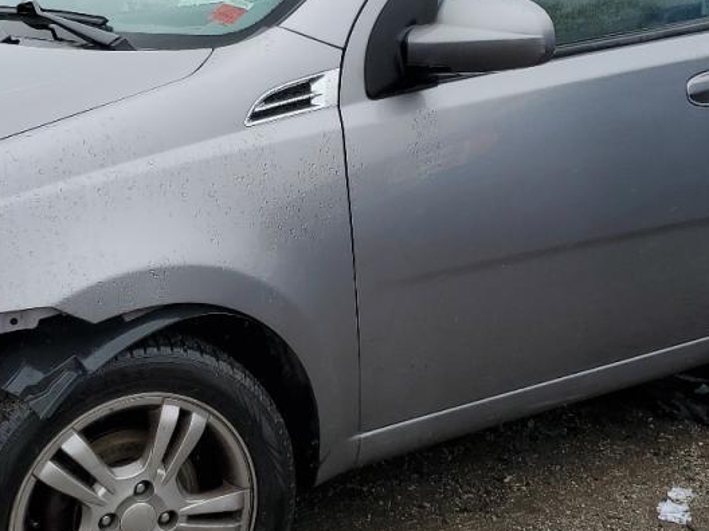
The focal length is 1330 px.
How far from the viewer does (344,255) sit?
8.96ft

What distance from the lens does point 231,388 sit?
2614mm

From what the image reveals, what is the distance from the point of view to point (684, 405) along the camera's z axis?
4.18 m

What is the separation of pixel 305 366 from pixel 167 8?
87 cm

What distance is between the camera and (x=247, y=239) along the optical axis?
2590 mm

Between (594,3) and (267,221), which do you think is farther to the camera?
(594,3)

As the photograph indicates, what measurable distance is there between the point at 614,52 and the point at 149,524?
5.04 ft

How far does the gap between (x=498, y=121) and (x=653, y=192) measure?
0.52 metres

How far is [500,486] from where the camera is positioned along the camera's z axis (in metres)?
3.59

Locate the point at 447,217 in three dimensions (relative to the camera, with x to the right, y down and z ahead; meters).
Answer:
(0.20, -0.10, 2.87)

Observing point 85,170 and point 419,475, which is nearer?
point 85,170

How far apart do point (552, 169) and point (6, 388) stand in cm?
131

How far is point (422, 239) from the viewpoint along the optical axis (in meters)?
2.84

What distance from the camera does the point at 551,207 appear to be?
3.03m

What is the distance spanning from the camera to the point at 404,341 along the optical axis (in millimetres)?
2892

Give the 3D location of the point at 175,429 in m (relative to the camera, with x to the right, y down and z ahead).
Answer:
(-0.35, 0.32, 2.59)

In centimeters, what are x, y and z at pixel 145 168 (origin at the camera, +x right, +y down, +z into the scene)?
(-39, -18, 249)

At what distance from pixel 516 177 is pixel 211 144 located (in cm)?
74

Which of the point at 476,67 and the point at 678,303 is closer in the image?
the point at 476,67

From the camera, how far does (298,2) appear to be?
2776 millimetres

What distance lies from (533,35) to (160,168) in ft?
2.65
